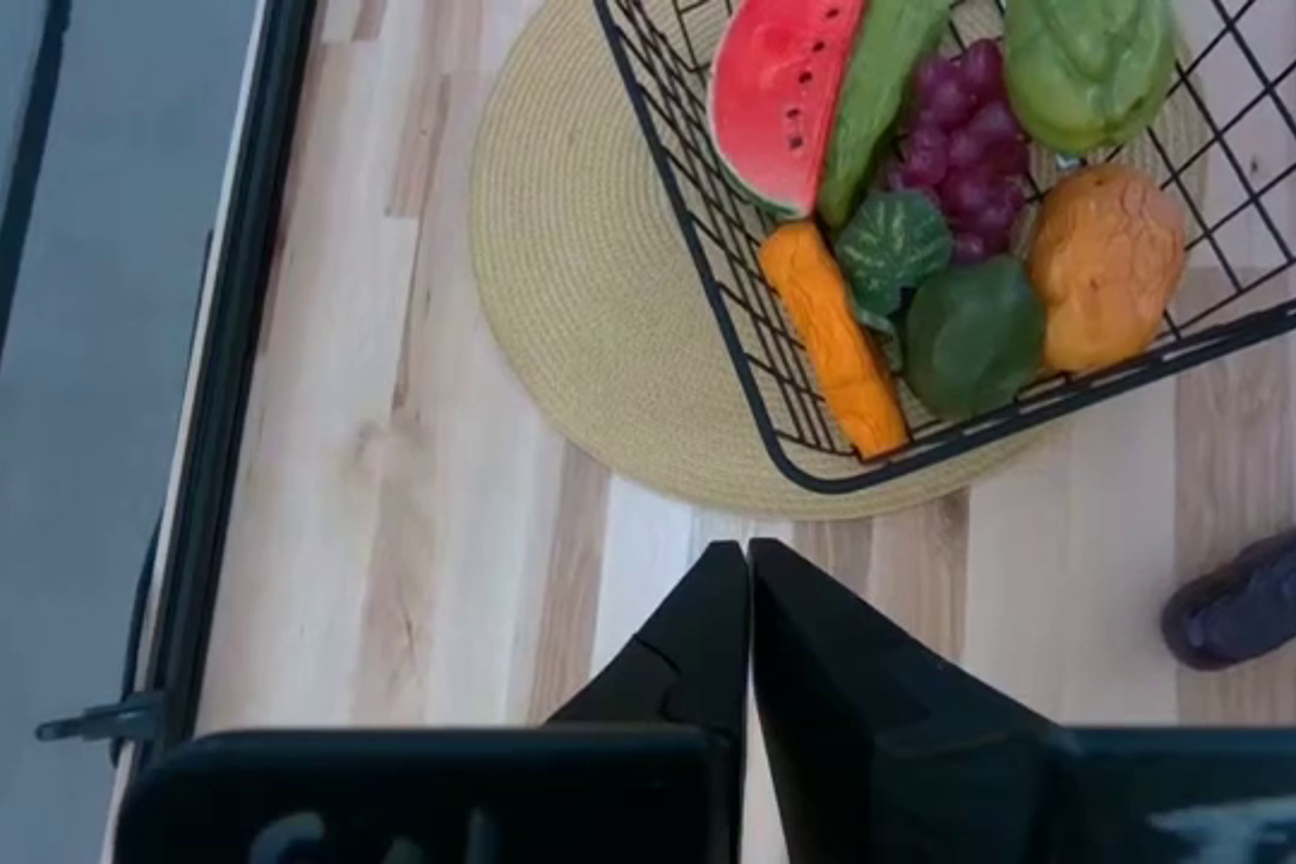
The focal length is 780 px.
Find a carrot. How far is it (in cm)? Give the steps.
Position in the image: (802, 274)
Edge pixels: (807, 352), (859, 327)
Apparent span = sqrt((859 - 807)**2 + (352 - 327)**2) = 58 px
Real span ~ 2.6 cm
Depth = focal length * real span / apparent span = 780 * 2.6 / 58 = 35.0 cm
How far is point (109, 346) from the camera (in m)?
1.558
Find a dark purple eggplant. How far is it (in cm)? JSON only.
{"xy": [1242, 610], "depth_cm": 30.7}
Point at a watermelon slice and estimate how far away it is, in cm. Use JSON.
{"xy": [783, 56], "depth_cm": 36.0}
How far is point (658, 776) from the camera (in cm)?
3.5
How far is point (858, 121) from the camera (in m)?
0.353
